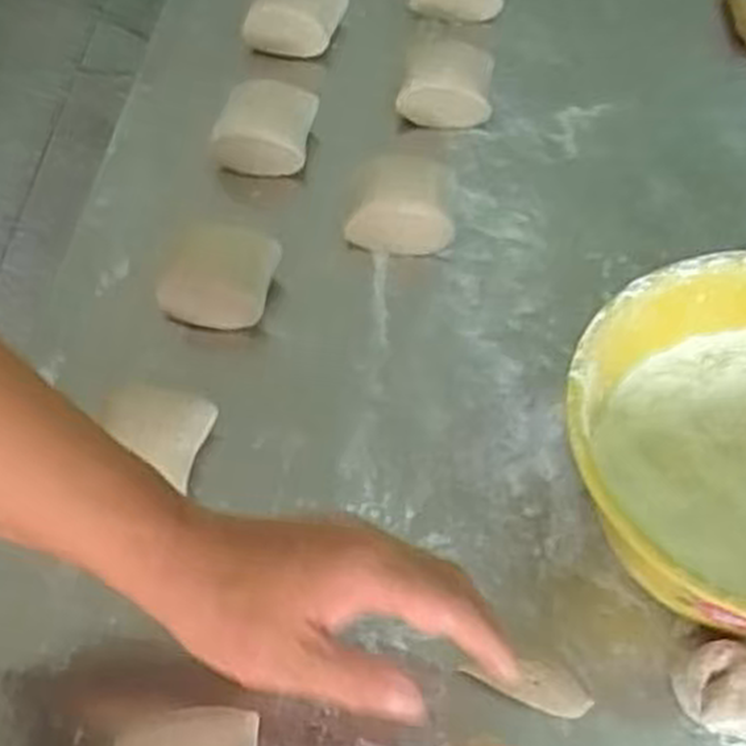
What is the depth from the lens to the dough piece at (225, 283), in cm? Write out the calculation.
Opposite edges: (158, 276), (274, 276)
Physical size across the view ≈ 7.2 cm
Apparent size = 274 − 158 = 116 px
Focal length ≈ 1030 px
Distance from the camera = focal length × physical size ÷ apparent size = 1030 × 7.2 ÷ 116 = 63.9 cm
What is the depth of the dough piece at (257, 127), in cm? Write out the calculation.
Opposite edges: (212, 128), (311, 127)
Physical size across the view ≈ 6.9 cm
Apparent size = √((311 − 212)² + (128 − 127)²) = 99 px
Distance from the camera = focal length × physical size ÷ apparent size = 1030 × 6.9 ÷ 99 = 71.8 cm
